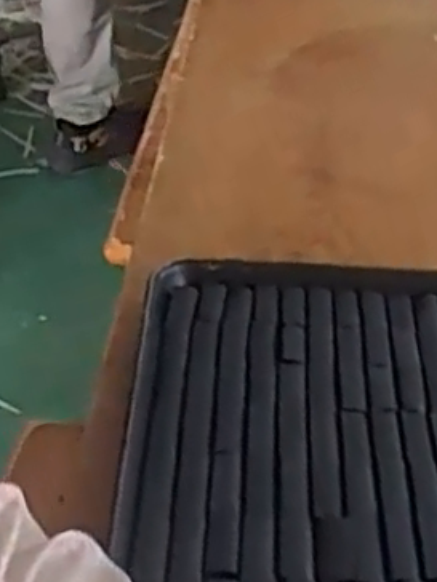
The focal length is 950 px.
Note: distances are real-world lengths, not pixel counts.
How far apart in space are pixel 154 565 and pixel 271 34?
575 mm

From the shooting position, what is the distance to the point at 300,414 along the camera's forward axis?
46.8 cm

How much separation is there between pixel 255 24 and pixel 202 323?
1.442 feet

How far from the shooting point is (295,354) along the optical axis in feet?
1.638

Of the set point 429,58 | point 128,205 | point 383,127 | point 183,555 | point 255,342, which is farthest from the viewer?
point 429,58

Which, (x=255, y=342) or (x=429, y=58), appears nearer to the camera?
(x=255, y=342)

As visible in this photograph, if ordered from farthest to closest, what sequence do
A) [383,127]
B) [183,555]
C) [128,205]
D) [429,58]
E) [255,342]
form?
[429,58]
[383,127]
[128,205]
[255,342]
[183,555]

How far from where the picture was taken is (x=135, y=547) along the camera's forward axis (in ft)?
1.329

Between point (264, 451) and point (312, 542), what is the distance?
54 mm

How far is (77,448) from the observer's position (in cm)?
46.7

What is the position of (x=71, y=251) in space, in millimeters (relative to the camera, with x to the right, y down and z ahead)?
(-259, -71, 1724)

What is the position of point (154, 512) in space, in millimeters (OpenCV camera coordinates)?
(-27, 94, 417)

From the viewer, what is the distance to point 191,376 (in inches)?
18.92

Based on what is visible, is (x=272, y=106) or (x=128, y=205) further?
(x=272, y=106)

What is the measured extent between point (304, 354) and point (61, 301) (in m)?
1.208

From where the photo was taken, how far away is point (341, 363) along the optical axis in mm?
493

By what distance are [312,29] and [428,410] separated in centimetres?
49.6

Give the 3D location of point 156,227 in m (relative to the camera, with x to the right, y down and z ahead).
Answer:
(-0.040, -0.041, 0.620)

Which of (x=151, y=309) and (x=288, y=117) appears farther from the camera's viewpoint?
(x=288, y=117)

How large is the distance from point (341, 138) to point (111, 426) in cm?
34.3

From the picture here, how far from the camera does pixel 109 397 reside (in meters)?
0.486

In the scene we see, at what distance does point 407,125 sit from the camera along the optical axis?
2.406 ft

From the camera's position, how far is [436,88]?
78.1cm
